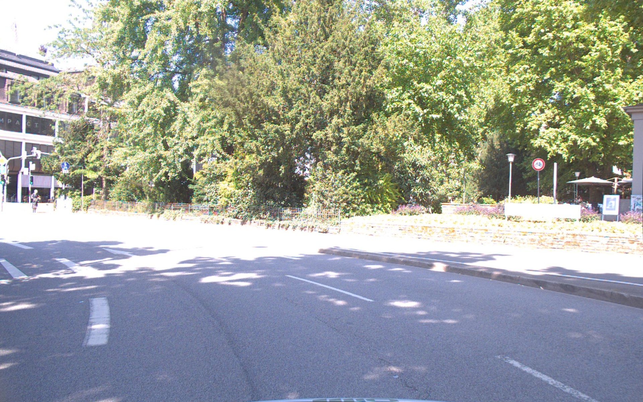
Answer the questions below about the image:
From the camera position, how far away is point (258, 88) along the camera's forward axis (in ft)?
84.0

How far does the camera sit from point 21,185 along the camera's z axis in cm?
6839

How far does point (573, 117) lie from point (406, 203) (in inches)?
1167

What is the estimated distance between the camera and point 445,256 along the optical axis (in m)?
13.5

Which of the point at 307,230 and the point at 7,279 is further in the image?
the point at 307,230

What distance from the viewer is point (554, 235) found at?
16.0 meters

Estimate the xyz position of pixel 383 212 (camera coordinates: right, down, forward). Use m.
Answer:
(2.66, 0.63, 25.12)

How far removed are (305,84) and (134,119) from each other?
1400 centimetres

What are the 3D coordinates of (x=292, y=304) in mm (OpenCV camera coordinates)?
(-480, 1423, 7559)

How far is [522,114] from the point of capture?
49881 mm

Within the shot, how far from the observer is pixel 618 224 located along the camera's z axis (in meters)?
15.5

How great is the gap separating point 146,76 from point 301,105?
43.5 ft

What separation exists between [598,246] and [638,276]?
213 inches

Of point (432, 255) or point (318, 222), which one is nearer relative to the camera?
point (432, 255)

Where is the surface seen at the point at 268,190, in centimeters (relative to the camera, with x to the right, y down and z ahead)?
(-283, -35, 2622)

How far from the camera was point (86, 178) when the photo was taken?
43.4 m

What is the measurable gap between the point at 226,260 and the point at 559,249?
9589 mm

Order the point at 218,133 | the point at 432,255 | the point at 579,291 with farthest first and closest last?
the point at 218,133
the point at 432,255
the point at 579,291

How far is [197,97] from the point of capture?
99.0 feet

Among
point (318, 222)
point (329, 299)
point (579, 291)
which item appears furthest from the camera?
point (318, 222)

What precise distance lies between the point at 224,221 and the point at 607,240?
18737 mm

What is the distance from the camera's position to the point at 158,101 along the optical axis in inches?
1194
